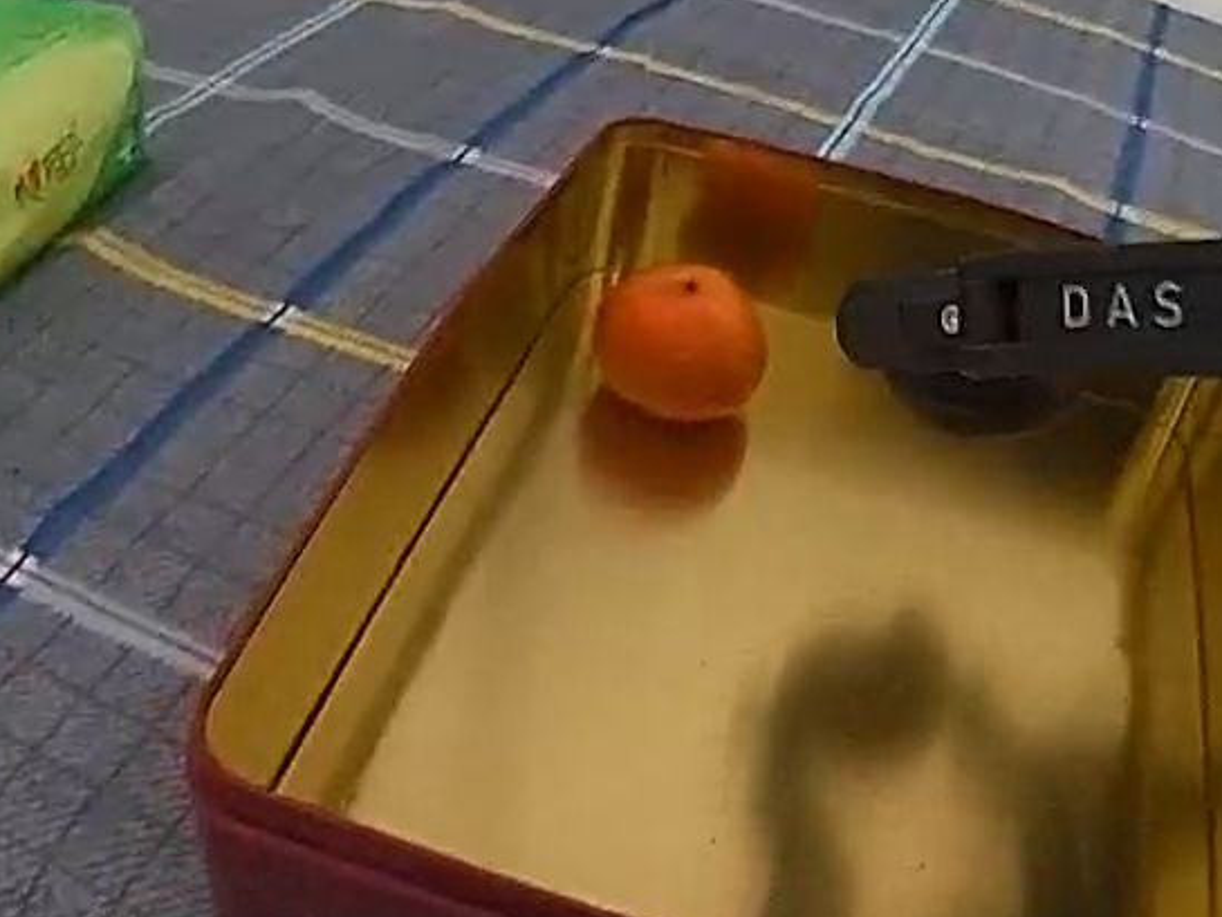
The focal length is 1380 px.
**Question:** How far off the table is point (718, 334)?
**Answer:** 3.1 cm

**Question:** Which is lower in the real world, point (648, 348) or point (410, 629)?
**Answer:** Point (410, 629)

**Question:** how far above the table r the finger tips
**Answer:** 9.5 cm

